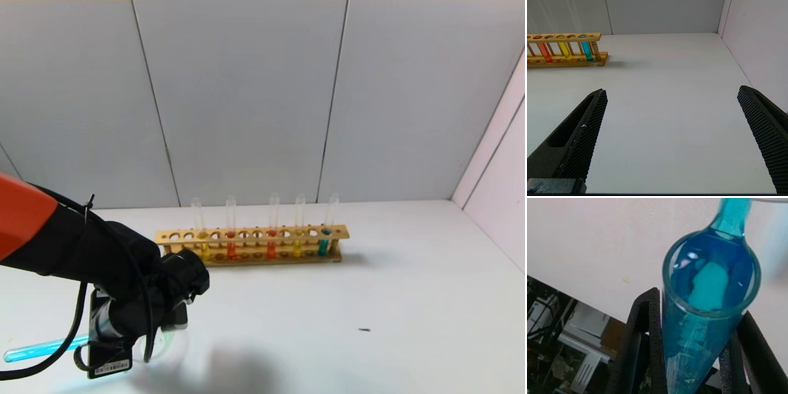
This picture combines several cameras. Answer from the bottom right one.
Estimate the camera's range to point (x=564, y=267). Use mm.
385 millimeters
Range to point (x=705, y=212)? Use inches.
7.8 inches
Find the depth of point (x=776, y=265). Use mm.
210 millimeters
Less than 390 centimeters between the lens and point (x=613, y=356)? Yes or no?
yes
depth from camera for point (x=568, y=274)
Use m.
0.403 meters
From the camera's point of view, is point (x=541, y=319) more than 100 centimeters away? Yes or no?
yes
